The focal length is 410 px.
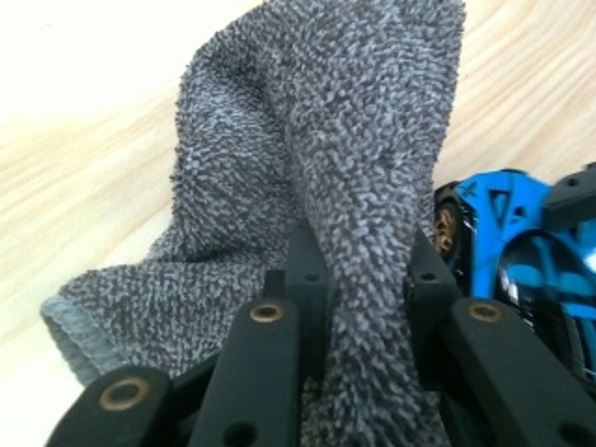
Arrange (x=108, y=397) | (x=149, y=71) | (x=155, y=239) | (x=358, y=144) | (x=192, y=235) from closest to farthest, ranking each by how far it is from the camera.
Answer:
(x=108, y=397) → (x=358, y=144) → (x=192, y=235) → (x=155, y=239) → (x=149, y=71)

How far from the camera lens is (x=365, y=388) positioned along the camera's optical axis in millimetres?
66

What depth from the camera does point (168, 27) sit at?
182 mm

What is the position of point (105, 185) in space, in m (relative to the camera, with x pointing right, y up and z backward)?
(-0.069, 0.014, -0.148)

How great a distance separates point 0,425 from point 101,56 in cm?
13.7

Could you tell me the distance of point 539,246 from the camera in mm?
136

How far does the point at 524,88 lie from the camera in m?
0.201

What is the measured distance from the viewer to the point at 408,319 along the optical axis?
0.231 feet

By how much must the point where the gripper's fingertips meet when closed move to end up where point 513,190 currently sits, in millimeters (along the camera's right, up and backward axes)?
(68, 20, -37)

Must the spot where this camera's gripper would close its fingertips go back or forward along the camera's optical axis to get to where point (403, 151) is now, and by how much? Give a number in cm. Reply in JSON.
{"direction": "back", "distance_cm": 3.7}

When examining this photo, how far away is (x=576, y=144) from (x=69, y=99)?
0.227 m

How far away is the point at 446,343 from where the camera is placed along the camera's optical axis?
2.66 inches

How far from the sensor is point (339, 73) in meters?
0.077

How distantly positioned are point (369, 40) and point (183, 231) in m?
0.062

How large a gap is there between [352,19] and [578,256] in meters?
0.119

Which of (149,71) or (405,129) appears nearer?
(405,129)

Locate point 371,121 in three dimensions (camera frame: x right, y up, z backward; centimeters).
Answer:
(1.4, 1.9, -7.5)

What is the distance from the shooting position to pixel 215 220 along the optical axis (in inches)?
3.99

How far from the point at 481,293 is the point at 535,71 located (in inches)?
5.83

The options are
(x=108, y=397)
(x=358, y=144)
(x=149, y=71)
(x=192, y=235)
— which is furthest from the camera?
(x=149, y=71)

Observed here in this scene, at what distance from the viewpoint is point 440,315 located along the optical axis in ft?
0.229

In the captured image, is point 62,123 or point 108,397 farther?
point 62,123

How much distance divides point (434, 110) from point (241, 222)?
0.052 m

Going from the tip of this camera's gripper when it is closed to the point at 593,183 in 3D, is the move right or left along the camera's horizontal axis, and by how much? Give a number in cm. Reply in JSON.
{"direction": "right", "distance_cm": 7.8}

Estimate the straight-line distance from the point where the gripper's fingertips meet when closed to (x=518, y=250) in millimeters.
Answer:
65

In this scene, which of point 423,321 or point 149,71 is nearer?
point 423,321

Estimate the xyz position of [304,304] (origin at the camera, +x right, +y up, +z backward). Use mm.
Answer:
(1, -14, -72)
